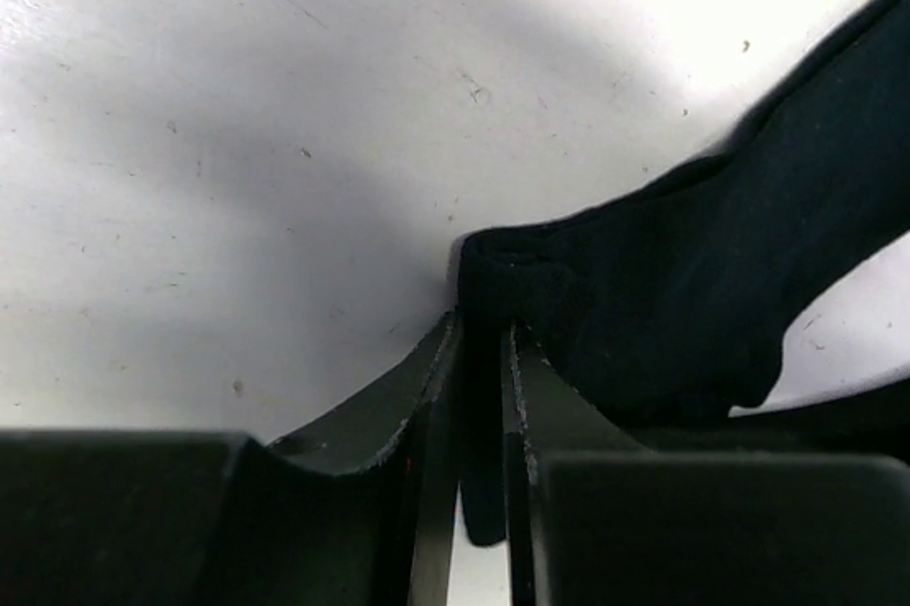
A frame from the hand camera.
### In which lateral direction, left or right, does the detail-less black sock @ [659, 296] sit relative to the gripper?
right

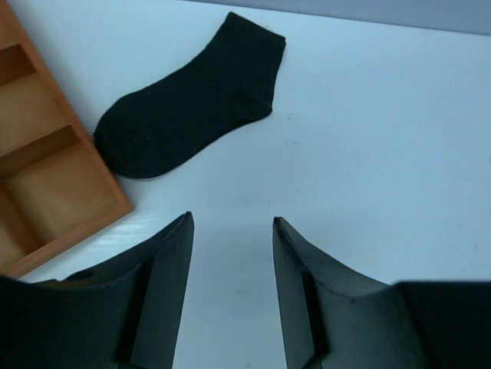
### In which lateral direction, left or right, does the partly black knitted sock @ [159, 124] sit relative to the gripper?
left

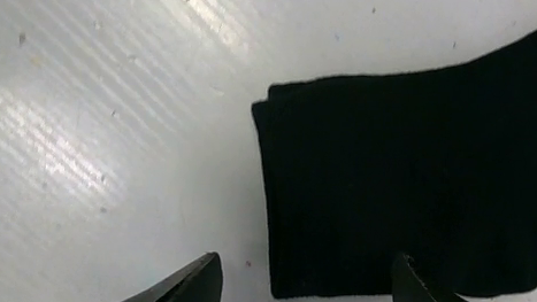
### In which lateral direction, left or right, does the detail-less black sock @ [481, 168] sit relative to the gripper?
right

